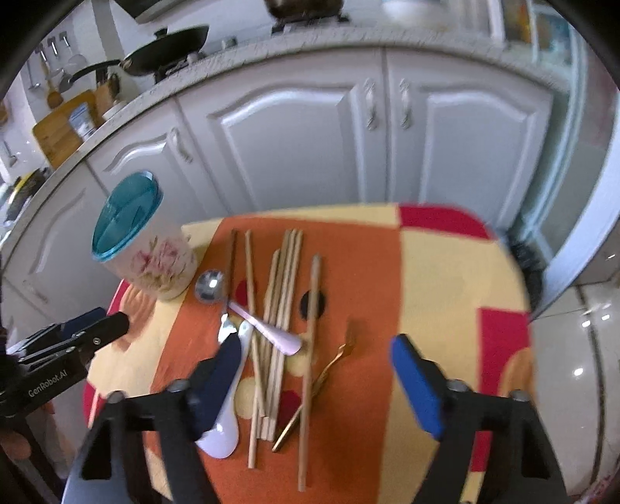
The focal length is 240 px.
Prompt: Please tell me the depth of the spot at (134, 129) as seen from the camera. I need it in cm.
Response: 40.0

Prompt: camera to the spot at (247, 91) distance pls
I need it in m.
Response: 0.365

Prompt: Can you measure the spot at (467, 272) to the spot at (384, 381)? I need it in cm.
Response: 15.0

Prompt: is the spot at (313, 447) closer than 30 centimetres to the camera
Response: Yes

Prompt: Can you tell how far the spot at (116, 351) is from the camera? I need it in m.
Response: 0.249

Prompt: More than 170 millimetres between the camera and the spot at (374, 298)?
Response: Yes

